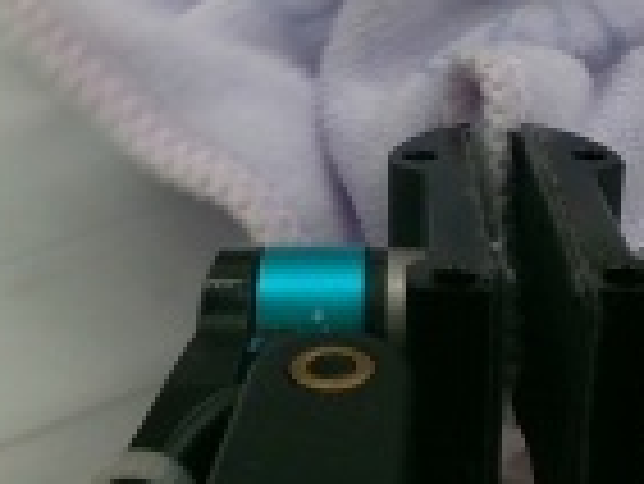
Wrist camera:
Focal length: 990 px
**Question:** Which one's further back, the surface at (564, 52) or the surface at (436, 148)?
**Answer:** The surface at (564, 52)

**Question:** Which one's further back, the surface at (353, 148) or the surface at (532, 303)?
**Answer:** The surface at (353, 148)

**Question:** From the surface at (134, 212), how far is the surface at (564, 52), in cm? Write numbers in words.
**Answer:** Six centimetres

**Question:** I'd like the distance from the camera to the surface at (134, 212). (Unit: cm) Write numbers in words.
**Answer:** Fourteen centimetres

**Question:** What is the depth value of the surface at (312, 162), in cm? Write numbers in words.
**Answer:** Twelve centimetres

